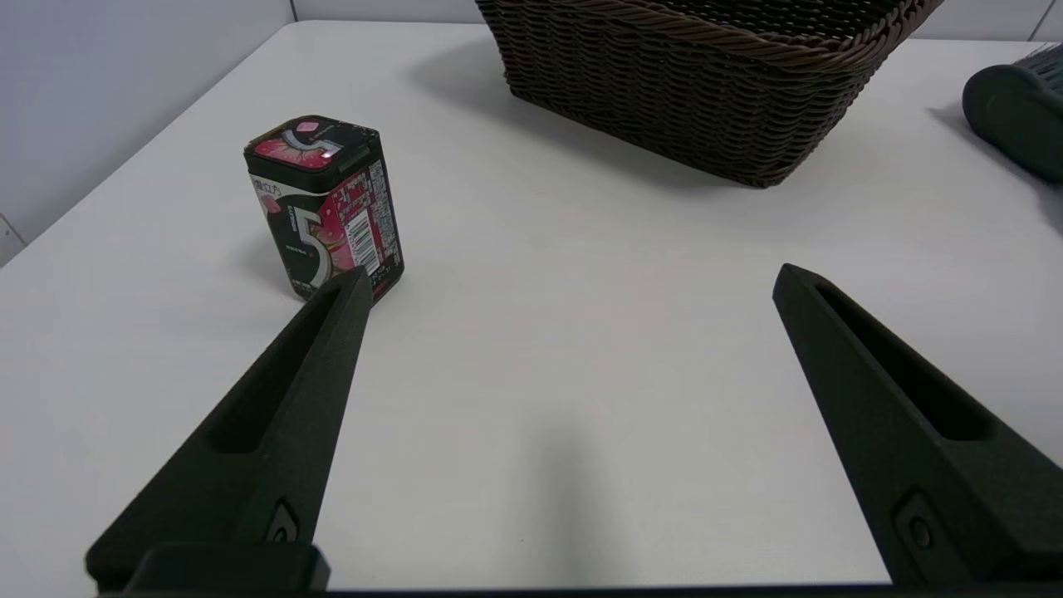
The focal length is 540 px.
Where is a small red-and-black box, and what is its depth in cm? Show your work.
Position in the image: (325, 208)
Edges: (269, 225), (391, 198)
Size in the image = √((391 − 269)² + (225 − 198)²) = 125 px
Real size ≈ 5.2 cm
Distance from the camera = focal length × real size / size in the image = 540 × 5.2 / 125 = 22.5 cm
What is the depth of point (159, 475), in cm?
6.8
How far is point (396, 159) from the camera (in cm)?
37.3
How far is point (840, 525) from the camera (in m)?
0.18
